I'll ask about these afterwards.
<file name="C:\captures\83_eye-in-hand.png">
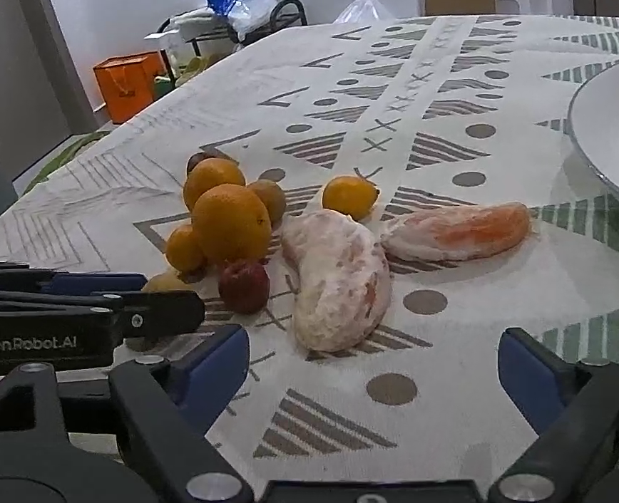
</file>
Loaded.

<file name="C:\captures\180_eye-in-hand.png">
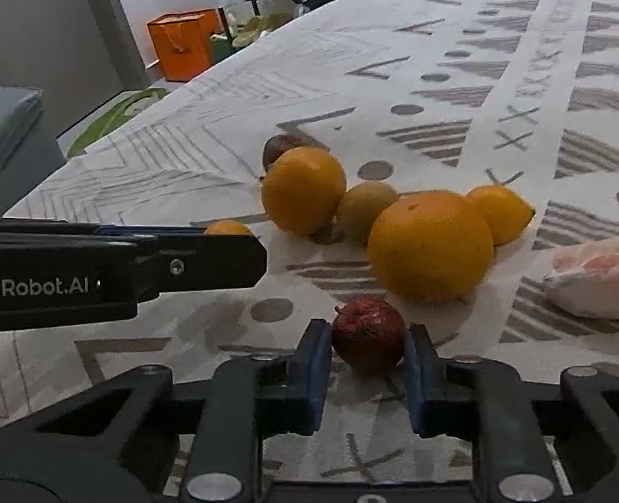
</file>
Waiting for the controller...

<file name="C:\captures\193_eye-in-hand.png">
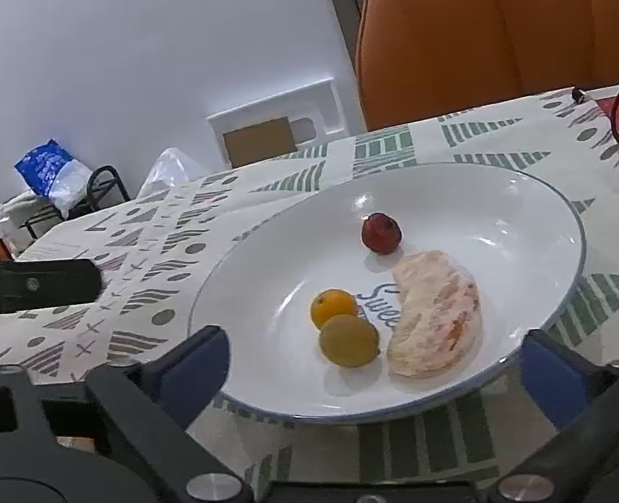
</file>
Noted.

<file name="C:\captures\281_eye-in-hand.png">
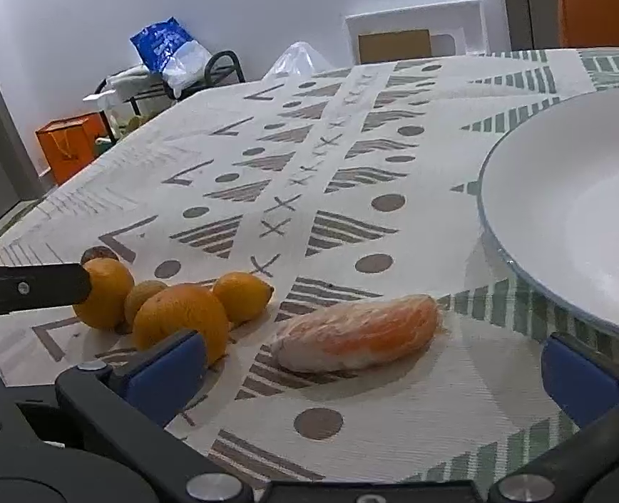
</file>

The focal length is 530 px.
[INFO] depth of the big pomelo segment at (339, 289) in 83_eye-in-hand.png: 21.8 centimetres
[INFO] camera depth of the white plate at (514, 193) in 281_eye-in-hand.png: 22.6 centimetres
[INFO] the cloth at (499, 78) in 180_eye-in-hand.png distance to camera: 29.1 centimetres
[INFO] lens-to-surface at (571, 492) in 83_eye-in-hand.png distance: 5.4 centimetres
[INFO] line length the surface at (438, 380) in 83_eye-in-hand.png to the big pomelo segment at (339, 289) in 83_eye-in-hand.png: 5.6 centimetres
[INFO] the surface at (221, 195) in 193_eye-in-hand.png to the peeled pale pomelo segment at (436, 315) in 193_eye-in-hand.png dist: 33.4 centimetres
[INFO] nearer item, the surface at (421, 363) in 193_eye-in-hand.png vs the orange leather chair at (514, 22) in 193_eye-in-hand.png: The surface at (421, 363) in 193_eye-in-hand.png
